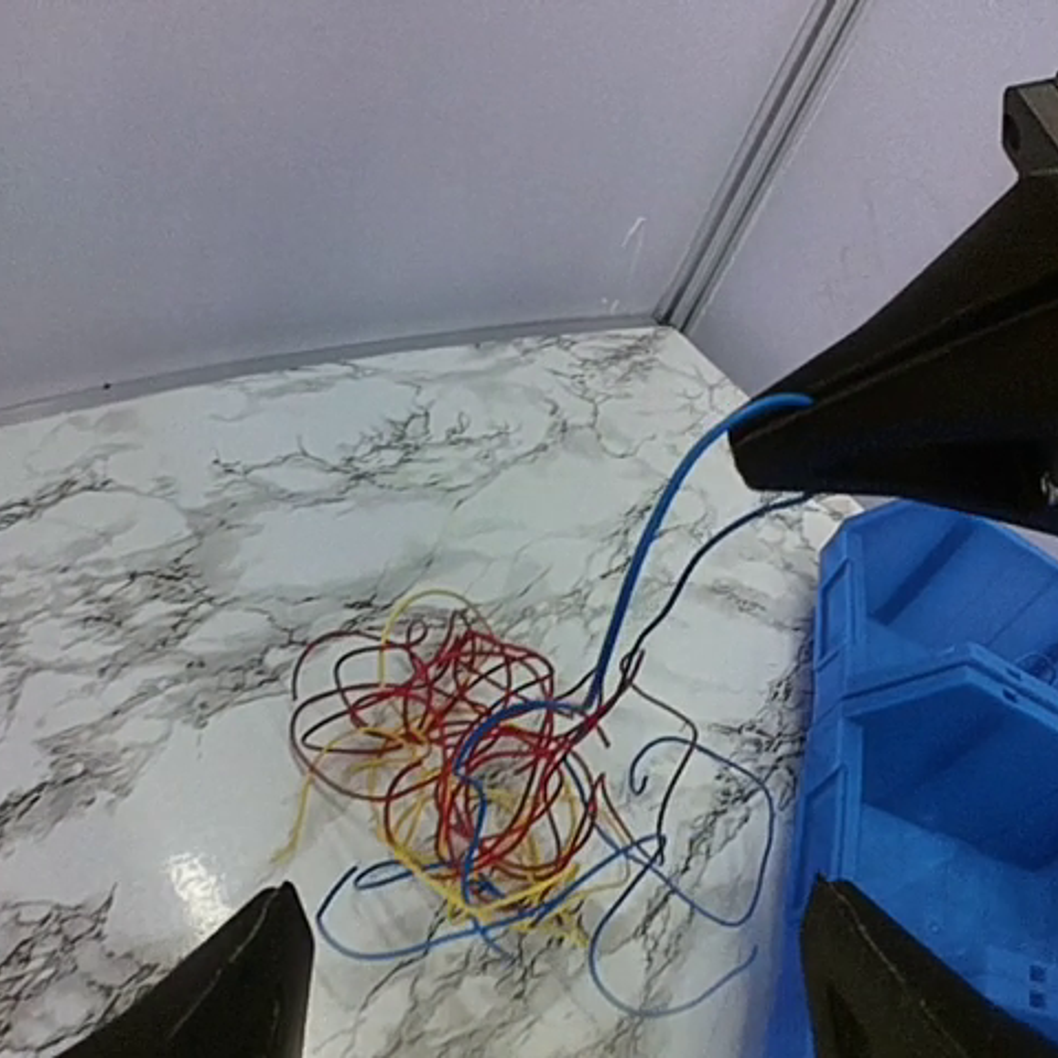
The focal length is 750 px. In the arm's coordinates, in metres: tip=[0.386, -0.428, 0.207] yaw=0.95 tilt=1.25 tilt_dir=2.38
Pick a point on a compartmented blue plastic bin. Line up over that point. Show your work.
Compartmented blue plastic bin: at (992, 781)
Where the gripper would land: (365, 1052)
Gap right in the picture ≈ 0.302 m
Gap up in the picture ≈ 0.120 m
Picture right, in the arm's axes = (cos(yaw), sin(yaw)) = (cos(0.95), sin(0.95)) = (0.582, 0.813)
Picture up, in the arm's axes = (-sin(yaw), cos(yaw)) = (-0.813, 0.582)
Move = gap right × picture right + gap up × picture up = 0.302 × (0.582, 0.813) + 0.120 × (-0.813, 0.582) = (0.078, 0.315) m
New position = tip + move = (0.386, -0.428) + (0.078, 0.315) = (0.464, -0.113) m
Length of the move = √(0.078² + 0.315²) = 0.325 m
Lined up before moving (within 0.02 m)? 0.325 ≥ 0.02, so no
